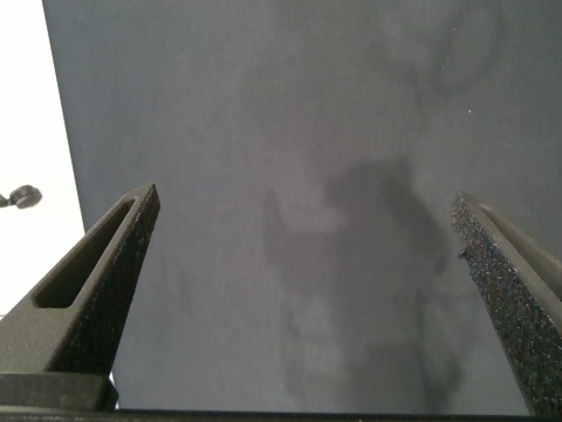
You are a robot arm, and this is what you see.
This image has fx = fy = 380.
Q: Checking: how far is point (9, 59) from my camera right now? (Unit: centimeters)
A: Somewhere near 32.4cm.
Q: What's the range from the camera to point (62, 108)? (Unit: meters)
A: The depth is 0.321m.
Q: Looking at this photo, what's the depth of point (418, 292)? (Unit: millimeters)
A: Roughly 279mm from the viewpoint.
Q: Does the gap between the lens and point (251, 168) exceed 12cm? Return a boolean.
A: true
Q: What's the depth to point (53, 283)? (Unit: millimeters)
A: Approximately 81mm.
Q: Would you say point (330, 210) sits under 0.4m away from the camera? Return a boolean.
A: true
